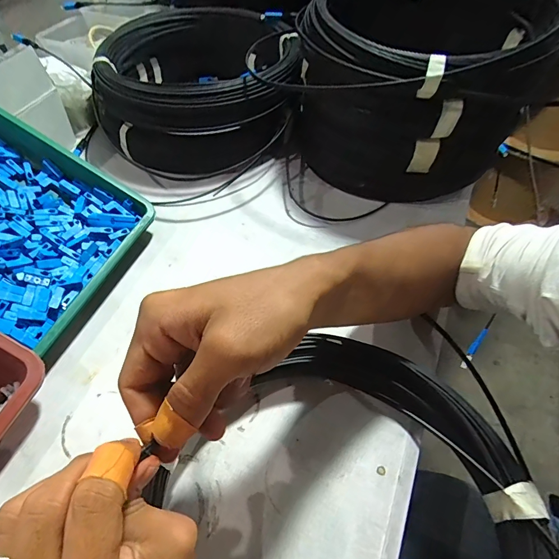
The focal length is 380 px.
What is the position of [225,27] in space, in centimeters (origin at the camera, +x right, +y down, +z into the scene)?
(-9.1, -39.1, 64.1)

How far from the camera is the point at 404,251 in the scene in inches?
11.54

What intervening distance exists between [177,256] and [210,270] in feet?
0.146

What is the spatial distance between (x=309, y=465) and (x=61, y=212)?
1.255ft

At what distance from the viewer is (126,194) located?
0.444m

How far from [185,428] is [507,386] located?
123.4cm

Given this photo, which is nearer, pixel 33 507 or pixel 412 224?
pixel 33 507

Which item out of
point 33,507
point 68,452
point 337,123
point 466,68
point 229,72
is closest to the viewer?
point 33,507

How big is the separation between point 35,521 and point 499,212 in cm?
177.5

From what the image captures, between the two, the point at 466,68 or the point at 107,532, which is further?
the point at 466,68

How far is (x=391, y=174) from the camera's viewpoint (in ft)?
1.609

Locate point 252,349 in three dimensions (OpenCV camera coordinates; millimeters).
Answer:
(-13, 32, 166)

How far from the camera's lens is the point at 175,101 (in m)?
0.479

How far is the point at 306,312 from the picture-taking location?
0.189 meters

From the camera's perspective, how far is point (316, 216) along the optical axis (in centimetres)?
48.5

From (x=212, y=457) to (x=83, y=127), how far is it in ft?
1.799

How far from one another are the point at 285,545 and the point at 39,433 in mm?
227

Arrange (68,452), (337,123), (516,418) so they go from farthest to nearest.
(516,418), (337,123), (68,452)

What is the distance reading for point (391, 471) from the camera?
11.67 inches

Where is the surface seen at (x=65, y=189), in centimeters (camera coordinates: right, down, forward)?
(-25.6, -10.7, 43.7)

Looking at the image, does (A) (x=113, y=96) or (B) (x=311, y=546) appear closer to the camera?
(B) (x=311, y=546)

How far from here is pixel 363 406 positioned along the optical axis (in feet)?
1.092

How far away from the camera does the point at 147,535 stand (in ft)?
0.483
